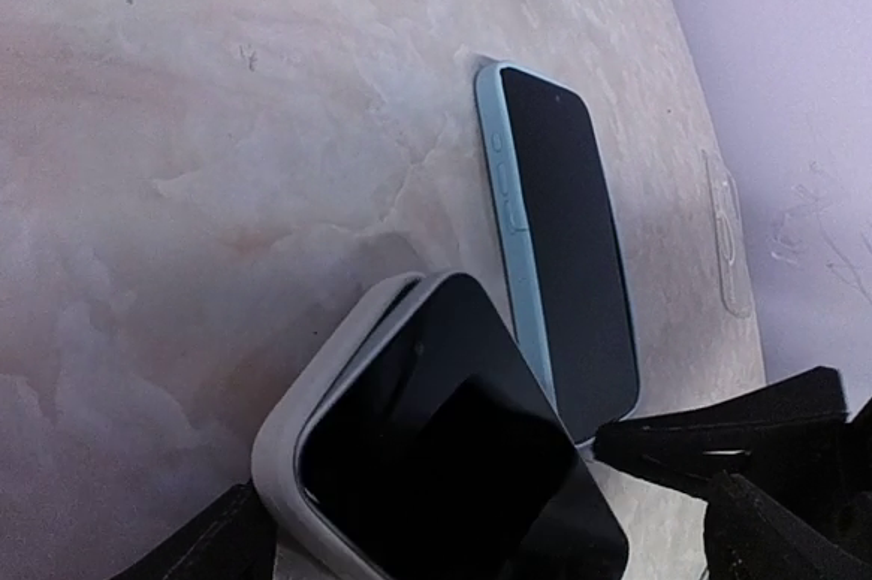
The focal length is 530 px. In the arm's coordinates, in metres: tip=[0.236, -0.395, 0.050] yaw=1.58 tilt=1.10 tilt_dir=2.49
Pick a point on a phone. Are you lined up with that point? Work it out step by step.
Phone: pixel (421, 464)
Going straight down, the gripper lands at: (413, 506)
Gap right in the image ≈ 0.002 m
Gap up in the image ≈ 0.010 m
Image right, in the arm's axes = (cos(yaw), sin(yaw)) = (cos(1.58), sin(1.58)) = (-0.009, 1.000)
Image up, in the arm's axes = (-sin(yaw), cos(yaw)) = (-1.000, -0.009)
Move = gap right × image right + gap up × image up = 0.002 × (-0.009, 1.000) + 0.010 × (-1.000, -0.009) = (-0.010, 0.002) m
Goal = tip + move = (0.236, -0.395) + (-0.010, 0.002) = (0.226, -0.393) m
Distance to move = √((-0.010)² + 0.002²) = 0.010 m
Lined up (within 0.02 m)? 0.010 < 0.02, so yes
